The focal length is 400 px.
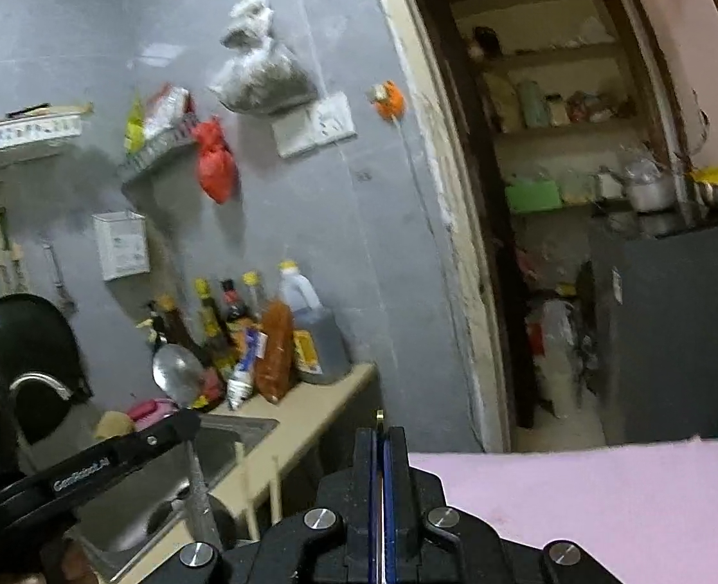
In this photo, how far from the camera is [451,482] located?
0.410 metres

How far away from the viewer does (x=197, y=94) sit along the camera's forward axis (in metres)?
0.823

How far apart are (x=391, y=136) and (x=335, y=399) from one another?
49.4 cm

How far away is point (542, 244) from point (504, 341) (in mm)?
1167

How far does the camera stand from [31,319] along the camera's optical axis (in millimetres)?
588

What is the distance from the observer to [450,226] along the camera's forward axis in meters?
0.693

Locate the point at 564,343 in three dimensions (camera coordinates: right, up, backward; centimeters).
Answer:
(84.9, -19.7, -147.4)

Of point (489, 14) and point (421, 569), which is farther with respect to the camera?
point (489, 14)

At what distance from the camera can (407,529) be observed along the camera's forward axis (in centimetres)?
7.0

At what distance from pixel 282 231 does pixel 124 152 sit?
0.547 meters

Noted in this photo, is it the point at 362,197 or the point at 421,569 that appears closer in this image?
the point at 421,569

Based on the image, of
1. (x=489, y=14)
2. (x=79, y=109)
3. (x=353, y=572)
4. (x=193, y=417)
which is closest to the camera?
(x=353, y=572)

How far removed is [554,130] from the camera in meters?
1.655

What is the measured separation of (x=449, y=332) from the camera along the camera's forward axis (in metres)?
0.747

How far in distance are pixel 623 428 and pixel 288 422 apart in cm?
101.3

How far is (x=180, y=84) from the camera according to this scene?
839mm

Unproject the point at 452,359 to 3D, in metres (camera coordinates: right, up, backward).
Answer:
(0.184, -0.132, -0.760)

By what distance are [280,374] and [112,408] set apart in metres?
0.450

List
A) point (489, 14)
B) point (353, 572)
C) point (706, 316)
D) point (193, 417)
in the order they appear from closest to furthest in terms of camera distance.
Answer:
point (353, 572)
point (193, 417)
point (706, 316)
point (489, 14)

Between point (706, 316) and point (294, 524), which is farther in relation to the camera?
point (706, 316)

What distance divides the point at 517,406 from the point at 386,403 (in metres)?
0.946

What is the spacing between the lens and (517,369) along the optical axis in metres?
1.493

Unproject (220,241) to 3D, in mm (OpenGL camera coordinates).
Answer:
(-336, 128, -919)
